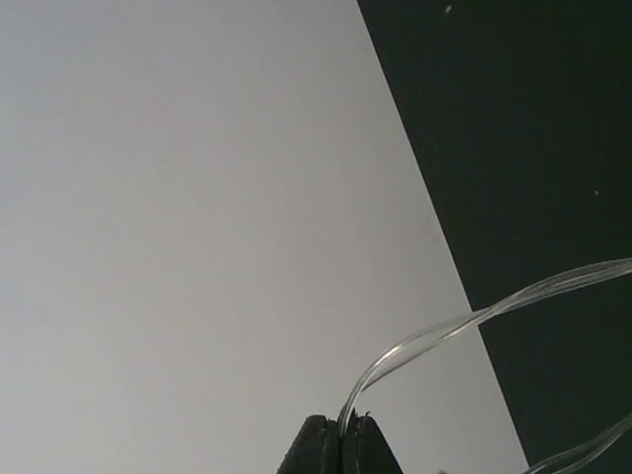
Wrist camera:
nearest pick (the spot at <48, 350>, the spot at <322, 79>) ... the spot at <48, 350>
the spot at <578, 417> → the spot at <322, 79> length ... 18.3 inches
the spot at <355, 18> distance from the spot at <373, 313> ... 13.9 inches
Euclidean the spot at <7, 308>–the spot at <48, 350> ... 2.0 inches
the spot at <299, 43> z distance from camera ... 23.1 inches
